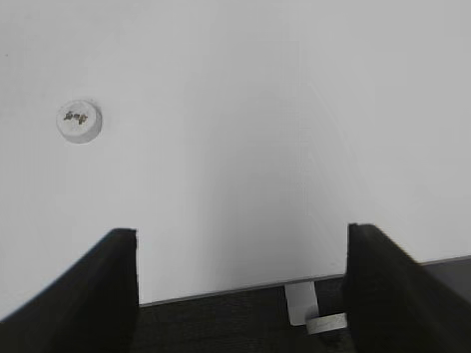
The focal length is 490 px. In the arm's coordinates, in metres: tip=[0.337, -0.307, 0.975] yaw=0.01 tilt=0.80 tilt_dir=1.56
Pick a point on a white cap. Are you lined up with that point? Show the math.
White cap: pixel (78, 118)
Spot straight below the gripper: (229, 340)
Error right in the picture ≈ -0.114 m
Error up in the picture ≈ 0.142 m
Picture right, in the arm's axes = (cos(yaw), sin(yaw)) = (cos(0.01), sin(0.01)) = (1.000, 0.010)
Picture up, in the arm's axes = (-sin(yaw), cos(yaw)) = (-0.010, 1.000)
Move = error right × picture right + error up × picture up = -0.114 × (1.000, 0.010) + 0.142 × (-0.010, 1.000) = (-0.115, 0.141) m
New position = tip + move = (0.337, -0.307) + (-0.115, 0.141) = (0.222, -0.166) m
Distance to move = √((-0.115)² + 0.141²) = 0.182 m
Lined up (within 0.02 m)? 0.182 ≥ 0.02, so no
